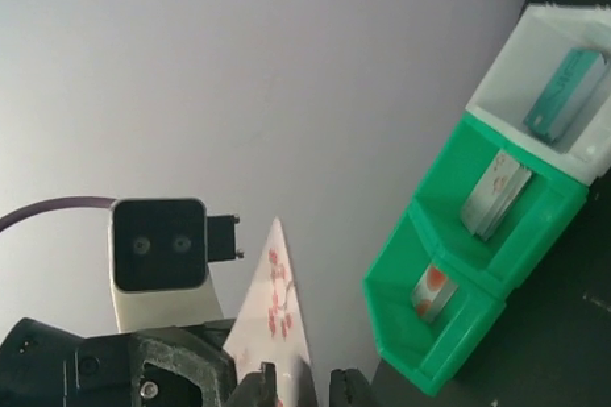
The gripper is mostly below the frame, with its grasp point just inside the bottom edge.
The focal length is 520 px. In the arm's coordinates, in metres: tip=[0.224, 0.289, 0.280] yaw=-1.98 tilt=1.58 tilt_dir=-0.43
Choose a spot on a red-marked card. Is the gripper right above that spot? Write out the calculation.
Red-marked card: pixel (269, 333)
Where the gripper would land: (319, 403)
Error right in the image ≈ -0.006 m
Error up in the image ≈ 0.025 m
Image right, in the arm's axes = (cos(yaw), sin(yaw)) = (cos(-1.98), sin(-1.98)) = (-0.398, -0.917)
Image up, in the arm's axes = (-sin(yaw), cos(yaw)) = (0.917, -0.398)
Move = error right · image right + error up · image up = -0.006 · (-0.398, -0.917) + 0.025 · (0.917, -0.398) = (0.025, -0.004) m
Goal = tip + move = (0.224, 0.289) + (0.025, -0.004) = (0.249, 0.285) m
Distance to move = √(0.025² + (-0.004)²) = 0.025 m
Lined up (within 0.02 m)? 0.025 ≥ 0.02, so no
